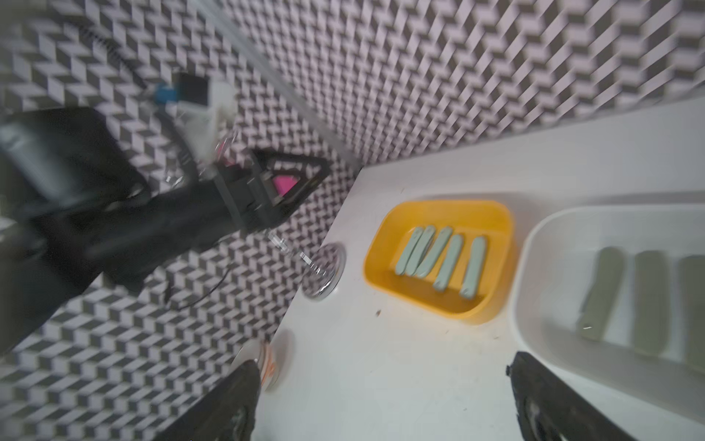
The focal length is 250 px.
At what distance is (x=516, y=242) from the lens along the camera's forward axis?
0.35 m

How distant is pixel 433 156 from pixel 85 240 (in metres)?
0.59

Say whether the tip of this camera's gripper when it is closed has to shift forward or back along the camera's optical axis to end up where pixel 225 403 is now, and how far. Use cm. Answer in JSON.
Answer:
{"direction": "back", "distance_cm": 2.1}

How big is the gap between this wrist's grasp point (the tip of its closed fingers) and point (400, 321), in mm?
343

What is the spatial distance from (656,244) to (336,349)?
0.47m

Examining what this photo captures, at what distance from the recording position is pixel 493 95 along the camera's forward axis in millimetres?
451

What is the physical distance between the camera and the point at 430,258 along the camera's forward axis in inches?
16.91

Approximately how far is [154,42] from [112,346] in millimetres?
597

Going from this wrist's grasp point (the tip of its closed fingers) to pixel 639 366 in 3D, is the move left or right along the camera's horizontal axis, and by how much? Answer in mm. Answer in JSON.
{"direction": "right", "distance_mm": 246}

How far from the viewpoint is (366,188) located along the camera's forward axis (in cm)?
73.0

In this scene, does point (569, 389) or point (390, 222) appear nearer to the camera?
point (569, 389)

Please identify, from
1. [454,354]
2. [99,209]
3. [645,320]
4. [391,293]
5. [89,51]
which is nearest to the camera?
[99,209]

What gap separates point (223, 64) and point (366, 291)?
60.0 centimetres

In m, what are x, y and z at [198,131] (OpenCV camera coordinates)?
(-0.153, -0.082, 0.226)

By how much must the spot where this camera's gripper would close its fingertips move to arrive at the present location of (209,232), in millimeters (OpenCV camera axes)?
(-154, -47, 141)

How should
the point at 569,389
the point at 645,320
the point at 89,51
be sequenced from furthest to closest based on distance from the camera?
1. the point at 89,51
2. the point at 645,320
3. the point at 569,389

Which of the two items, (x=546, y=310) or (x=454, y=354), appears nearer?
(x=546, y=310)

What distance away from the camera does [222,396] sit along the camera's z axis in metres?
0.07

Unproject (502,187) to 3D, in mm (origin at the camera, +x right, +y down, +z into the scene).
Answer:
(235, -64, 420)

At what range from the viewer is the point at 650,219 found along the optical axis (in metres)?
0.23

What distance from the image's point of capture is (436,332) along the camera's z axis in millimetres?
370

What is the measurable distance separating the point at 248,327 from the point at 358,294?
37.5 centimetres

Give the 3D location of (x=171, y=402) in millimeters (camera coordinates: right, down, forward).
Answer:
(-461, 389, 587)

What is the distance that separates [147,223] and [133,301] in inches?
18.58

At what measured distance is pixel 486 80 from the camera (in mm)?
436

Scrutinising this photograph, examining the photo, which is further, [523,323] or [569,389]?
[523,323]

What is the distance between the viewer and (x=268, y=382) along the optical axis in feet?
1.70
